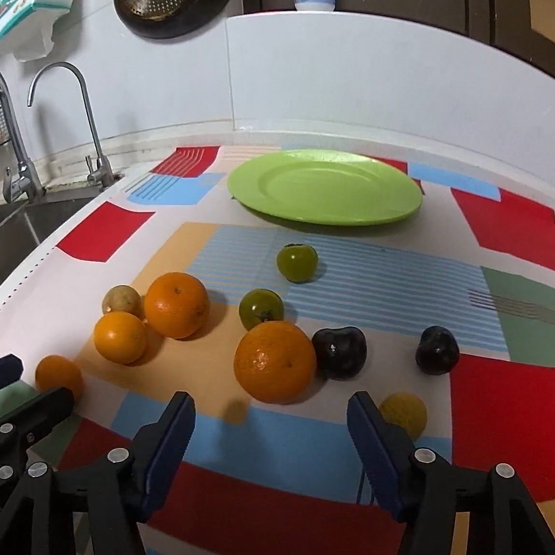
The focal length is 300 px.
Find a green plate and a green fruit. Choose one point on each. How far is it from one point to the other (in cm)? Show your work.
Green plate: at (332, 188), depth: about 31.7 cm
Green fruit: at (297, 260), depth: about 20.1 cm
Gap in the image plane: about 12.2 cm
Depth gap = 31.7 - 20.1 = 11.6 cm
Straight-line distance = sqrt(gap in the image plane^2 + depth gap^2) = sqrt(12.2^2 + 11.6^2) = 16.8 cm
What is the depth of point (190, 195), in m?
0.332
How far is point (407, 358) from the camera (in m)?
0.167
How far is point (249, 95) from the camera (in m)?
0.365
